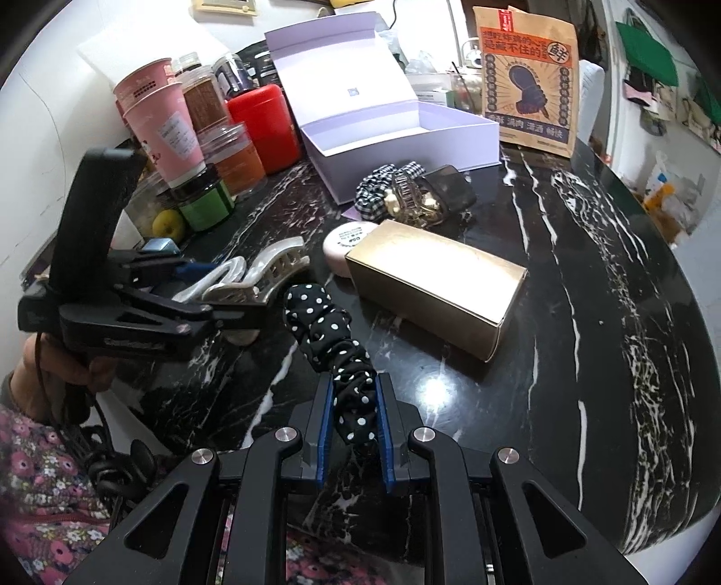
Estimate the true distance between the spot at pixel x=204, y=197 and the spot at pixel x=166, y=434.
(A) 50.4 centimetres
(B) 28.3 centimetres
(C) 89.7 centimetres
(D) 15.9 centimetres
B
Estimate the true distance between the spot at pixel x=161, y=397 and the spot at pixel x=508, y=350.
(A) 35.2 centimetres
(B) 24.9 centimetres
B
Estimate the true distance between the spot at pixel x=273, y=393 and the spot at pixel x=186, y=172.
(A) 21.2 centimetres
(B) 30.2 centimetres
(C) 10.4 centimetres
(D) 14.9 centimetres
B
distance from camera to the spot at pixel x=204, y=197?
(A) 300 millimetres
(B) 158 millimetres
A
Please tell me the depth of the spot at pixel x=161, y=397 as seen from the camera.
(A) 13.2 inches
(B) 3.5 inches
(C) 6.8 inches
C
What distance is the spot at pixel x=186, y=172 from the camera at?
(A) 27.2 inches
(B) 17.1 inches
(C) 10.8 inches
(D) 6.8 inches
C
